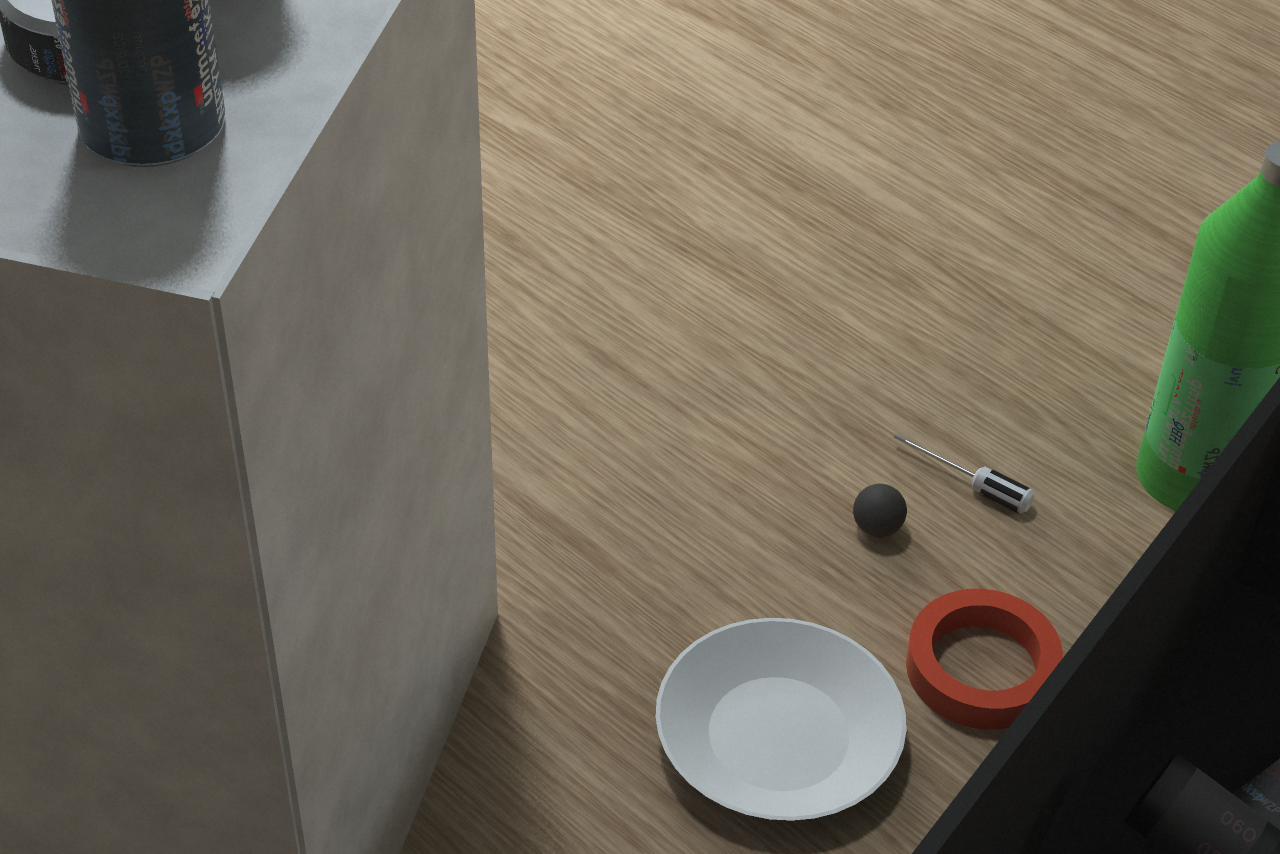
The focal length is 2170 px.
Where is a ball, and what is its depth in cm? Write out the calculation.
Position in the image: (880, 510)
Edge pixels: (853, 510), (906, 510)
Apparent size = 906 − 853 = 53 px
True size ≈ 3.9 cm
Distance from the camera = focal length × true size ÷ apparent size = 2170 × 3.9 ÷ 53 = 159.7 cm
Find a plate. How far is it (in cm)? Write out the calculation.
Position in the image: (781, 719)
Edge pixels: (656, 719), (905, 719)
Apparent size = 905 − 656 = 249 px
True size ≈ 16.9 cm
Distance from the camera = focal length × true size ÷ apparent size = 2170 × 16.9 ÷ 249 = 147.3 cm
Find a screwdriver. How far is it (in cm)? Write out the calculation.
Position in the image: (990, 483)
Edge pixels: (894, 435), (1031, 504)
Apparent size = √((1031 − 894)² + (504 − 435)²) = 153 px
True size ≈ 12.0 cm
Distance from the camera = focal length × true size ÷ apparent size = 2170 × 12.0 ÷ 153 = 170.2 cm
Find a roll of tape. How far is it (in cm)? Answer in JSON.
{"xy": [986, 615], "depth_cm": 155.1}
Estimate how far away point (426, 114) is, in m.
1.14
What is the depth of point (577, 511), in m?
1.63
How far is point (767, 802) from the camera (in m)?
1.44
